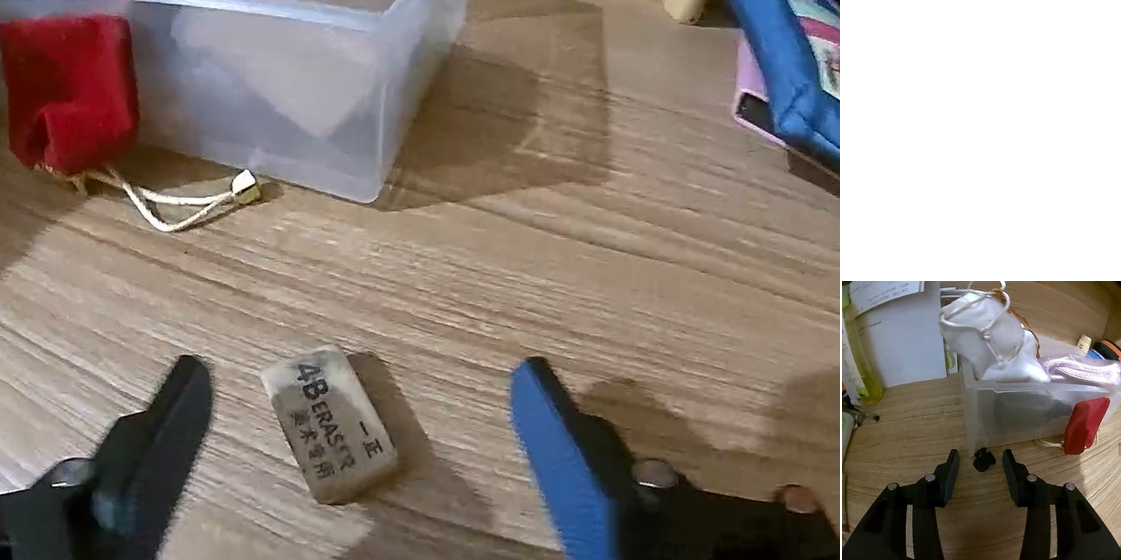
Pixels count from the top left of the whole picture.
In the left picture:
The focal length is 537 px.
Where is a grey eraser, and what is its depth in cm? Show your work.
Location: (334, 433)
Edges: (288, 444), (371, 402)
Size in pixels = sqrt((371 - 288)**2 + (444 - 402)**2) = 93 px
True size ~ 2.4 cm
Depth = focal length * true size / size in pixels = 537 * 2.4 / 93 = 13.9 cm
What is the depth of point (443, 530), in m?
0.120
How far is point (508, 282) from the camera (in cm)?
16.7
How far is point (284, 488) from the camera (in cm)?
12.9
